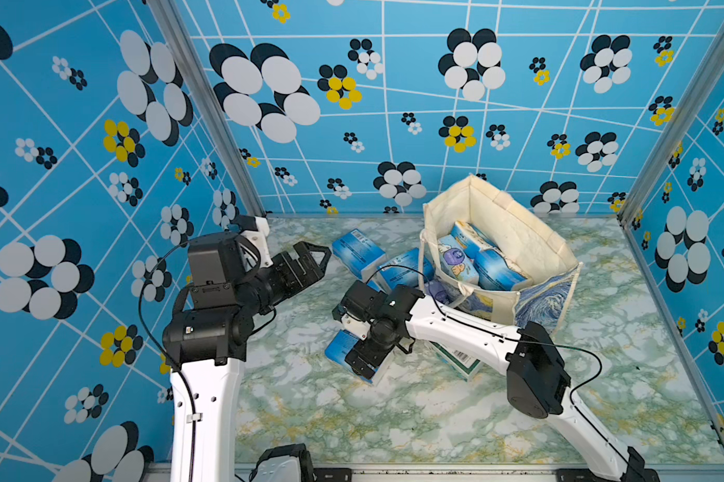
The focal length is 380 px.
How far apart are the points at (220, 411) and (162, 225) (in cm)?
57.7
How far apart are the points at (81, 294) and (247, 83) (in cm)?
58.4
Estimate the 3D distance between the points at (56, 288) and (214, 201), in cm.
48.0
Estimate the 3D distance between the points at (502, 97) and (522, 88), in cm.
5.3
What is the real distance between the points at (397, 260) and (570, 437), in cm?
58.2
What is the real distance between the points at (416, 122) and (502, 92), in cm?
23.3
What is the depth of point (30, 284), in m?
0.543
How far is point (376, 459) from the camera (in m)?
0.793
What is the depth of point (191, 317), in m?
0.442
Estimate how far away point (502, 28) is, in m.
0.850
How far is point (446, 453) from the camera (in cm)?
79.5
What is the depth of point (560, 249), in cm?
79.6
